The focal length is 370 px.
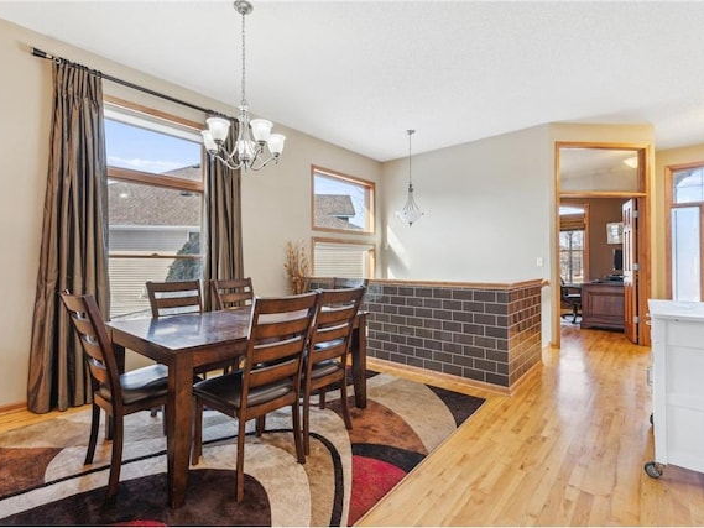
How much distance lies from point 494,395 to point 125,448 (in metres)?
2.73

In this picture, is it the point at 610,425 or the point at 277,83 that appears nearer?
the point at 610,425

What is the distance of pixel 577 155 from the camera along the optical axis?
4.99 meters

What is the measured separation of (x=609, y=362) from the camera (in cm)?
415

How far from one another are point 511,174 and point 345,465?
443cm

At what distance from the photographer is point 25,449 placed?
7.14 feet

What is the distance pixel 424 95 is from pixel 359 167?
7.35 feet

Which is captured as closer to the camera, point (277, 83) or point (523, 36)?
point (523, 36)

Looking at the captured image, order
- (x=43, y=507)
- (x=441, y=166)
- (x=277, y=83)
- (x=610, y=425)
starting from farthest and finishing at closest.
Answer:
(x=441, y=166) > (x=277, y=83) > (x=610, y=425) > (x=43, y=507)

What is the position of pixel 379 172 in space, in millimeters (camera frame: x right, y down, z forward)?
(477, -1625, 6503)

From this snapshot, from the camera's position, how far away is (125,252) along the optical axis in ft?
11.1

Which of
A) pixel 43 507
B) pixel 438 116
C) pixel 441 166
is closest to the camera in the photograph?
pixel 43 507

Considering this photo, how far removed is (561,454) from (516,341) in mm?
1195

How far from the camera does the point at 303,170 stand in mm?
5000

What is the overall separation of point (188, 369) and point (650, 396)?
3.56 meters

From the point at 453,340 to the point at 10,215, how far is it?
12.2 ft

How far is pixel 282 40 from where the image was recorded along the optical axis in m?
2.90

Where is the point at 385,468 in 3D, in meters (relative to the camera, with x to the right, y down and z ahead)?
(0.18, 1.12, 2.01)

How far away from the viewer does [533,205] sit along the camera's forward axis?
16.0 ft

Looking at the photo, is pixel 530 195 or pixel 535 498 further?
pixel 530 195

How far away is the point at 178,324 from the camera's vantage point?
228 cm

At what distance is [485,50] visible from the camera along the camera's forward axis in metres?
3.05

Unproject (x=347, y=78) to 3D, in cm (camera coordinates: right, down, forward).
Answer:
(-5, -179, 353)
